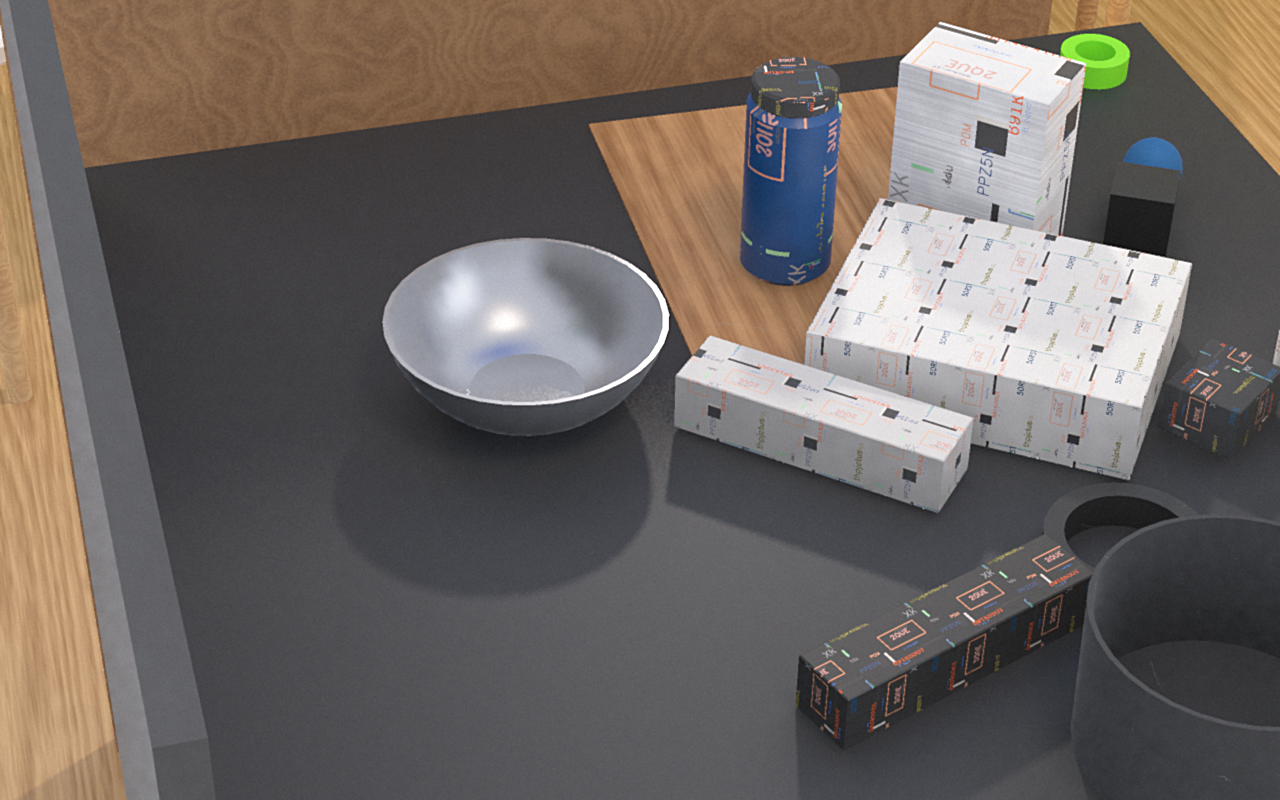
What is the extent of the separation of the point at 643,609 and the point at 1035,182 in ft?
1.396

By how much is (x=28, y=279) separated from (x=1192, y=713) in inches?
82.69

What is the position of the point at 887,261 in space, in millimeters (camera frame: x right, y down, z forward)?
(163, -91, 1659)

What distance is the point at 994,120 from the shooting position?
5.478 feet

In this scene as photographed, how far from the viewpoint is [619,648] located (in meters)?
1.451

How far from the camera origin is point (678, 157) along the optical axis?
1.868 meters

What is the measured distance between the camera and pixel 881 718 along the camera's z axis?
1.394m

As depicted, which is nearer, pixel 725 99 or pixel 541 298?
pixel 541 298

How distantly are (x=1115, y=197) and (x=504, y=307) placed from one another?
43.7 cm

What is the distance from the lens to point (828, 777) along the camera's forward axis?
1.373 m

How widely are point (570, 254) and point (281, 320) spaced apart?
20.3 cm

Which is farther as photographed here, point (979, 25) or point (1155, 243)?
point (979, 25)

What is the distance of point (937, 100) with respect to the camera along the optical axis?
5.527 ft

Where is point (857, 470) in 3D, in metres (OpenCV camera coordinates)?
(0.135, 0.044, 1.558)

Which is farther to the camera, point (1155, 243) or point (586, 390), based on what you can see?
point (1155, 243)

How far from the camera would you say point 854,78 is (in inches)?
77.45

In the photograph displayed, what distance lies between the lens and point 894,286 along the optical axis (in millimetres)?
1637

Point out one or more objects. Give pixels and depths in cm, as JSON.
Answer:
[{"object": "box", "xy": [942, 641], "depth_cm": 140.2}]
